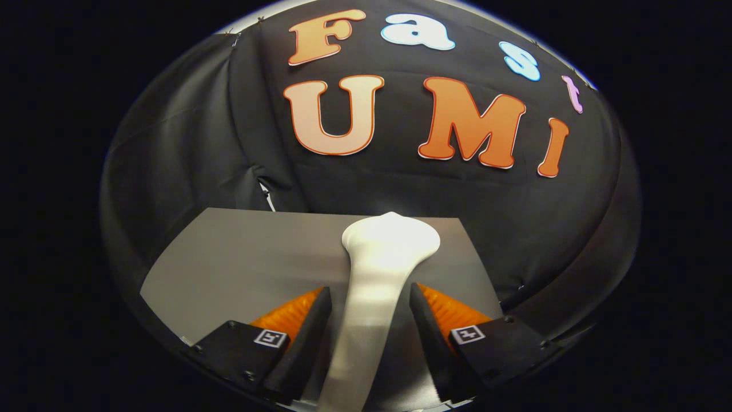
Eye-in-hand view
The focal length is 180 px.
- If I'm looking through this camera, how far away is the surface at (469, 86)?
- ~42.1 cm.
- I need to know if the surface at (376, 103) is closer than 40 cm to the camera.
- No.
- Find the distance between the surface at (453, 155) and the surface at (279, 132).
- ~70.8 cm.
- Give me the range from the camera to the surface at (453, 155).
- ~60.1 cm.
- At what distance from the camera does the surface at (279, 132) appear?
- ~64.7 cm.
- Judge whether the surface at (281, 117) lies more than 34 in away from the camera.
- No.
